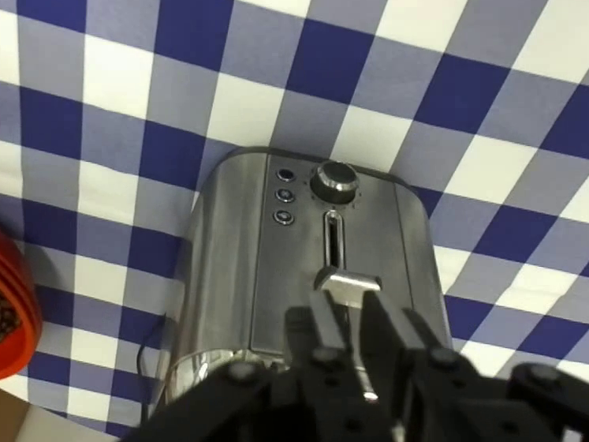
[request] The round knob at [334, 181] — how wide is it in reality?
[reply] 2.7 centimeters.
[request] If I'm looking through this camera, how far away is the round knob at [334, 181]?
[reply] 33.0 centimeters.
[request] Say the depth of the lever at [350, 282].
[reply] 27.7 centimeters.
